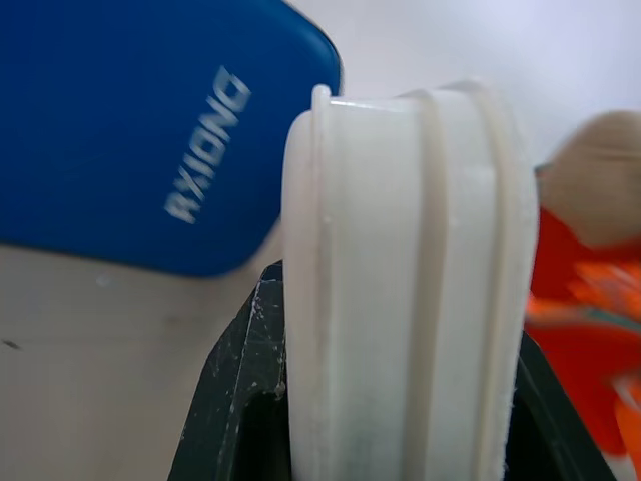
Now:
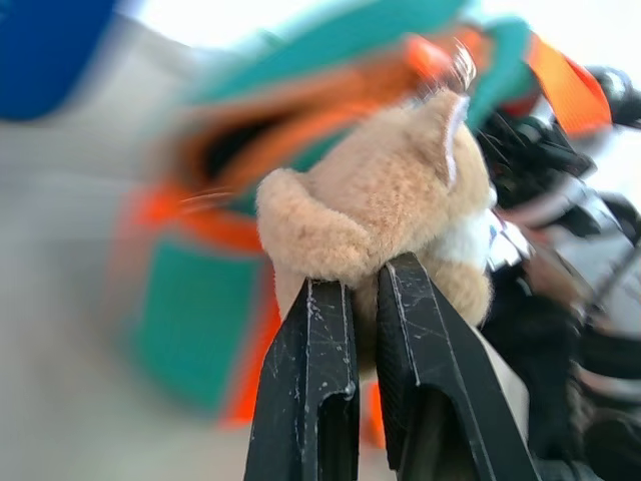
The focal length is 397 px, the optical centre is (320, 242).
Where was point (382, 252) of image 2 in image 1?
moved
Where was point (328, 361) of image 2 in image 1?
on the gripper
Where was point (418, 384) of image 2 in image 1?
on the gripper
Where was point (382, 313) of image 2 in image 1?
on the gripper
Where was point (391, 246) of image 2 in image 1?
moved
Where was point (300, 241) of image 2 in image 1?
moved
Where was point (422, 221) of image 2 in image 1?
moved
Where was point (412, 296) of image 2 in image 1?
on the gripper
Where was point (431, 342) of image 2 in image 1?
on the gripper
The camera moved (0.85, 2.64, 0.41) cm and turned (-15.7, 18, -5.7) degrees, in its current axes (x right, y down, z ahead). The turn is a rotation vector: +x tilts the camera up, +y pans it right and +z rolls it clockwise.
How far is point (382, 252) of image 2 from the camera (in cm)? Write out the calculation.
In image 1: it moved, so can't triangulate
Depth ≈ 7.9 cm
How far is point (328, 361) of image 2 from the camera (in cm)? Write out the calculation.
In image 1: it moves with the camera, so can't triangulate
Depth ≈ 6.1 cm
